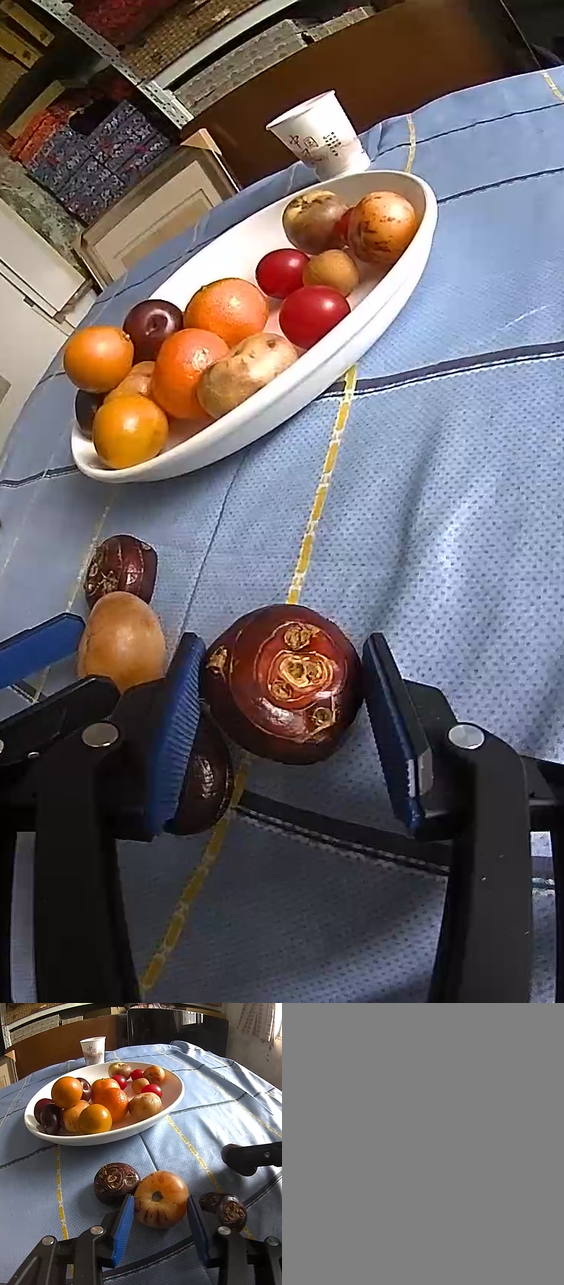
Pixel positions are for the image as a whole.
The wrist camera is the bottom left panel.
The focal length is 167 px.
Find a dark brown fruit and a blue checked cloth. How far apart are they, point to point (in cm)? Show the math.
Dark brown fruit: pixel (116, 1187), depth ≈ 13.4 cm
Blue checked cloth: pixel (216, 1110), depth ≈ 26.1 cm
Offset in the image plane ≈ 16.8 cm
Depth offset = 26.1 − 13.4 = 12.7 cm
Total distance = √(offset in the image plane² + depth offset²) = √(16.8² + 12.7²) = 21.1 cm
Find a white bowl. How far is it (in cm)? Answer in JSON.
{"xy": [176, 1102], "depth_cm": 19.5}
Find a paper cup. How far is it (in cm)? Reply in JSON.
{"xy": [92, 1050], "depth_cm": 34.8}
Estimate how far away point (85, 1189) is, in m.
0.154
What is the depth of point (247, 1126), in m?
0.239
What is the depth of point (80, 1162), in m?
0.175
